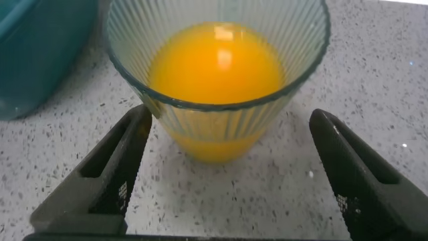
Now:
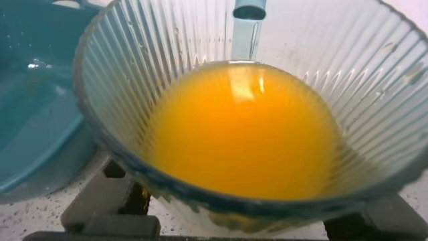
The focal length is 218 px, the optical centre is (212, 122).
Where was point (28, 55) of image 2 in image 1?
out of view
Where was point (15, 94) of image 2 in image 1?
out of view
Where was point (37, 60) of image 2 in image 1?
out of view
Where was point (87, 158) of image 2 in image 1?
[55, 78]
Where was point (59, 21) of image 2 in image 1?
out of view
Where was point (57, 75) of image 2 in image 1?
out of view
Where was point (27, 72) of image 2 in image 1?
out of view
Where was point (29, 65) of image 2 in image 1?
out of view
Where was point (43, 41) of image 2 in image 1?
out of view
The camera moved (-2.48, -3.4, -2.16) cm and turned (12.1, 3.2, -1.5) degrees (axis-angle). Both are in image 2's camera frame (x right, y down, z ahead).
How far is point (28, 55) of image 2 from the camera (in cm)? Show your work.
In image 1: out of view, so can't triangulate
Depth by eye ≈ 26.0 cm
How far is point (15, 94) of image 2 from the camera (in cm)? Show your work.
In image 1: out of view, so can't triangulate
Depth by eye ≈ 25.0 cm
